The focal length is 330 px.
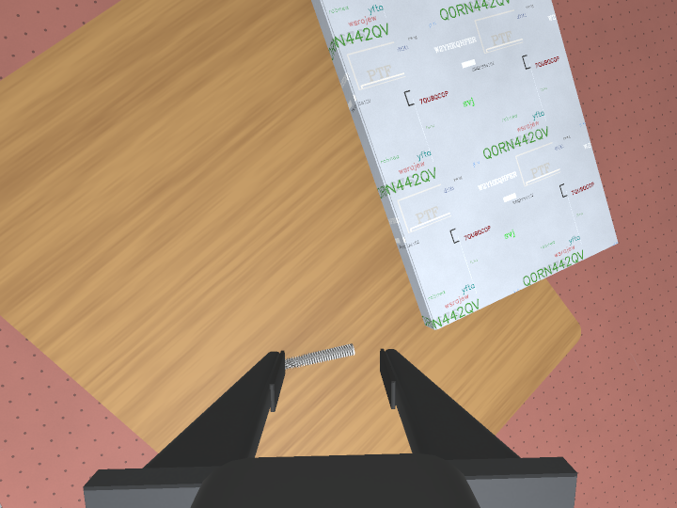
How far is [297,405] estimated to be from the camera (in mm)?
219

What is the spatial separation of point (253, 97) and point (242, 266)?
4.17 inches

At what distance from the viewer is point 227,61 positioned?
0.204 m

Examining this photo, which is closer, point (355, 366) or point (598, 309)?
point (355, 366)

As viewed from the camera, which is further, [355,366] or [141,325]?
[355,366]

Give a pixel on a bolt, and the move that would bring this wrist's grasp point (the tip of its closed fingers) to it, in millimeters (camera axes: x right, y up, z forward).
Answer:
[320,356], offset (-9, -14, 53)

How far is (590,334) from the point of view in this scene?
27.3 centimetres

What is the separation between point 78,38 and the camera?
0.609 feet

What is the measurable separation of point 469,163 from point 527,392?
0.598ft

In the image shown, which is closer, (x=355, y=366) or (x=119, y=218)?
(x=119, y=218)

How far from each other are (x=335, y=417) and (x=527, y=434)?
0.158 metres

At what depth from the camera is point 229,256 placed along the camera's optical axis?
0.207 m

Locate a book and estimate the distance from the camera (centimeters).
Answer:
(470, 143), 22.6 centimeters

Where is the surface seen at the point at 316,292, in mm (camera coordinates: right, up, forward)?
(-15, -25, 220)

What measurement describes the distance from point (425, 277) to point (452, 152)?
8.6cm

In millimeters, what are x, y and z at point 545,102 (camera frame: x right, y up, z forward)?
(149, 109, 239)

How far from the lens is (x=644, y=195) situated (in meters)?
0.282

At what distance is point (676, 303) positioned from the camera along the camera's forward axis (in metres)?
0.293

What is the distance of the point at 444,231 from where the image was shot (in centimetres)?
22.3
